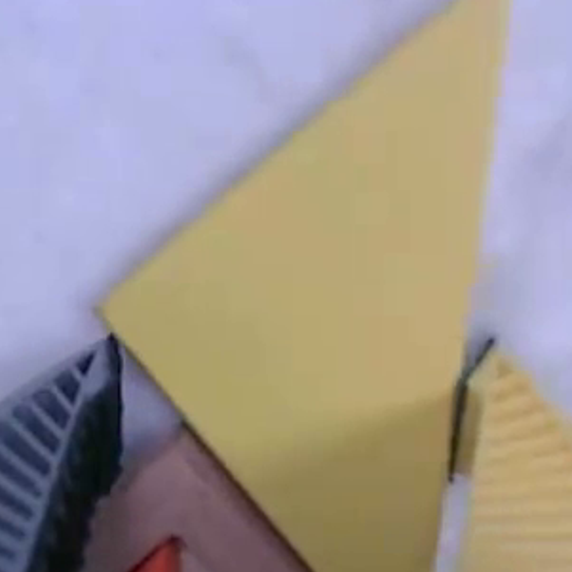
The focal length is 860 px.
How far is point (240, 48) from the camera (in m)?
0.113
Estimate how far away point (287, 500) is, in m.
0.118
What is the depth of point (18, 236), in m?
0.122
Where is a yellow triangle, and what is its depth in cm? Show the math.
Position in the image: (299, 318)
Edges: (134, 274), (464, 319)
Span in the image = sqrt((464 - 134)^2 + (319 - 274)^2) = 333 px
True span: about 4.4 cm
Depth = focal length * true span / span in the image = 860 * 4.4 / 333 = 11.4 cm
